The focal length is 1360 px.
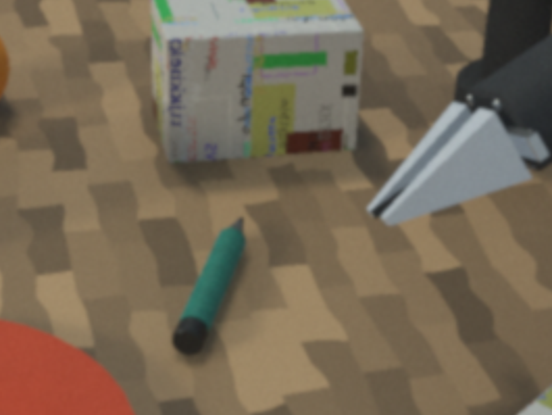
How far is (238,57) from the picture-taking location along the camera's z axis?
2.722ft

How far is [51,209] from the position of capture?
2.649 feet

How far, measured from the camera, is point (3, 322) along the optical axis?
2.249 feet

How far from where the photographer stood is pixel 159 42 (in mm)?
849

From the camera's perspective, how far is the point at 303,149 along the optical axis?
873 millimetres

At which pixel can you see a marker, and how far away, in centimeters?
[209, 290], 71.4 centimeters

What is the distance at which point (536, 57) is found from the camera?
622mm

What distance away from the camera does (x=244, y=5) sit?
2.829ft
